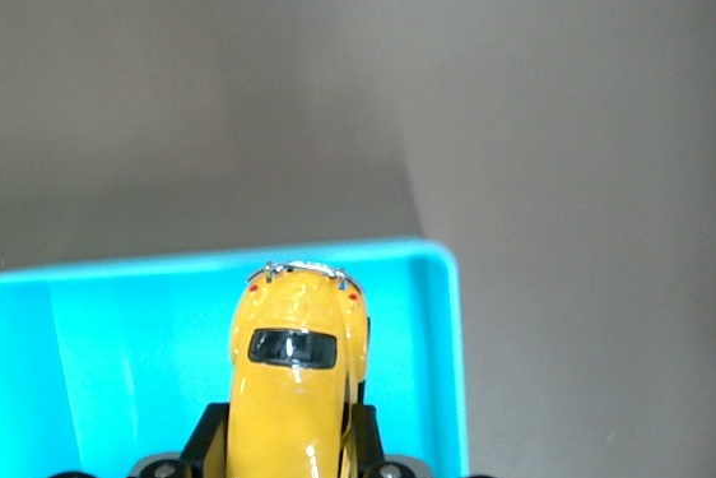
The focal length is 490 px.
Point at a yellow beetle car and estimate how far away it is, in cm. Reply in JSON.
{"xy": [301, 316], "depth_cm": 14.8}
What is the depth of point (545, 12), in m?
0.30
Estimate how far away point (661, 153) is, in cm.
30.1
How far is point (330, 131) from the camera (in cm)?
32.5
